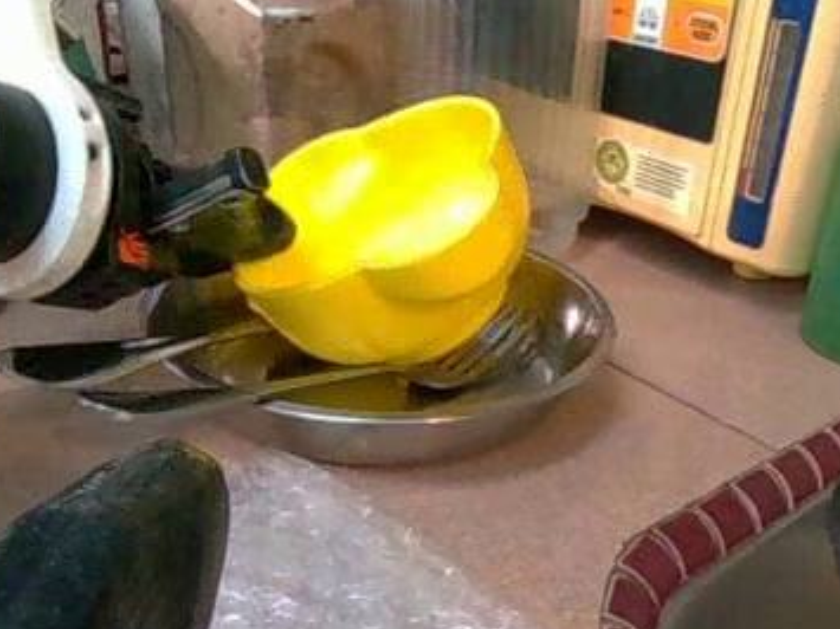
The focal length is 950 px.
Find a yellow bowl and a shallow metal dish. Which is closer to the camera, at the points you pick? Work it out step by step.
Yellow bowl: at (405, 204), depth: about 31.9 cm
Shallow metal dish: at (375, 422), depth: about 27.1 cm
Compare the depths: 27.1 < 31.9
Closer: shallow metal dish
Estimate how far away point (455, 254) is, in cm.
27.5
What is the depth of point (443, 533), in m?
0.267
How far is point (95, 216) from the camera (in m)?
0.240
